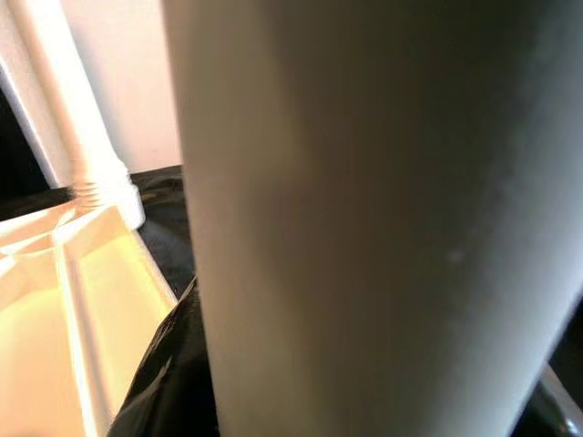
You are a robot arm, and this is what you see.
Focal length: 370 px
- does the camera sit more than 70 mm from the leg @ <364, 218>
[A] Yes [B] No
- B
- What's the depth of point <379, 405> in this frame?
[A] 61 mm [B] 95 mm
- A
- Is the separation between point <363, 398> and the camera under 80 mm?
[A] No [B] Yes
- B
